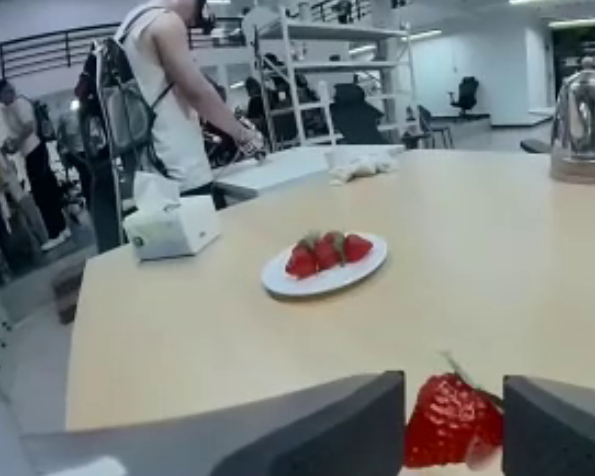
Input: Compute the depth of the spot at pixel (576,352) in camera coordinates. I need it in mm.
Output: 168
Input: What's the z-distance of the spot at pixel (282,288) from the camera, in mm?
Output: 380
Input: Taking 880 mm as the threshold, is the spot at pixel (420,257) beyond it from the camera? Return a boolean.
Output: False
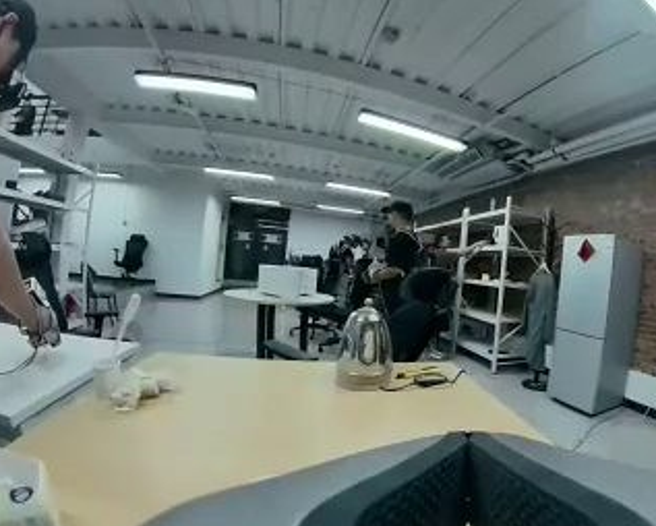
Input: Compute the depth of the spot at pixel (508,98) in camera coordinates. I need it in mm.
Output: 2496
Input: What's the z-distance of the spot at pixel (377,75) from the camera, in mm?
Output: 2637
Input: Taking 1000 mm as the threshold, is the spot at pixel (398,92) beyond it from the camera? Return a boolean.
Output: True
